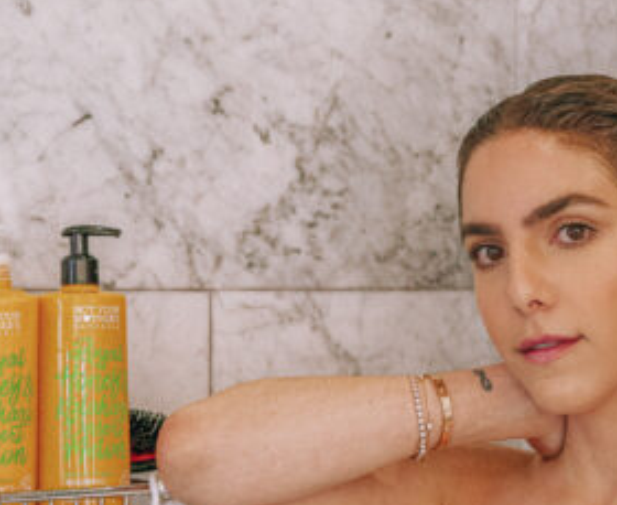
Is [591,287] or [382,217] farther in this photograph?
[382,217]

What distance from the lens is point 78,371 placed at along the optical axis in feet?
3.74

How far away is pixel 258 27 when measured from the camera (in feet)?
4.29

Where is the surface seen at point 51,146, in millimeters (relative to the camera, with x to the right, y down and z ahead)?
(-226, -93, 1244)

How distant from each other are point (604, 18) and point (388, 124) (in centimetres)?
24

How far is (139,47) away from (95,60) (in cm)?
4

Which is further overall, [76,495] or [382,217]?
[382,217]

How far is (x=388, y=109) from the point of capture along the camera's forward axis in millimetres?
1344

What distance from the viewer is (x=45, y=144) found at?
124cm

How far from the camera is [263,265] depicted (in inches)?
51.7

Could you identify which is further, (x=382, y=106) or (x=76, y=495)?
(x=382, y=106)

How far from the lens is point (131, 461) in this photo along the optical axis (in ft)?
3.92

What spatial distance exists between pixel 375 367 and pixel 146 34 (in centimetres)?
38

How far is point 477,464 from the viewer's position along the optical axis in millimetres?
1320

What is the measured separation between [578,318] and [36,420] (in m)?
0.45

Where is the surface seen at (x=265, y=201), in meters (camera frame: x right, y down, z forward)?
(-0.04, -0.05, 1.31)

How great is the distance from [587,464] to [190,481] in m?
0.35

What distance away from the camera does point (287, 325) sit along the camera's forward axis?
1.32 metres

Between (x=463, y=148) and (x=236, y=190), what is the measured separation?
0.22 m

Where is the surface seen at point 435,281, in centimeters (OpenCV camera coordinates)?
(12, 3, 136)

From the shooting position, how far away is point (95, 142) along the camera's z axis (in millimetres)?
1259
